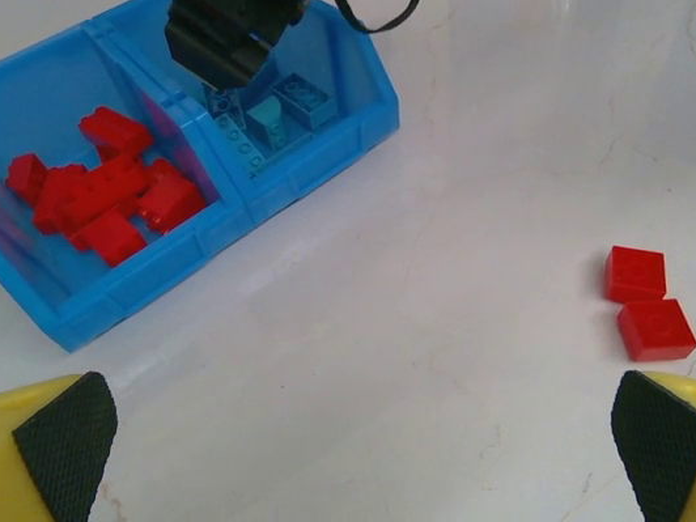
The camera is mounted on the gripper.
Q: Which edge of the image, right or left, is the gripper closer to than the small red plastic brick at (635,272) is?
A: left
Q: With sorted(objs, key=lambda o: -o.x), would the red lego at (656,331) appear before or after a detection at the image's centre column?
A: before
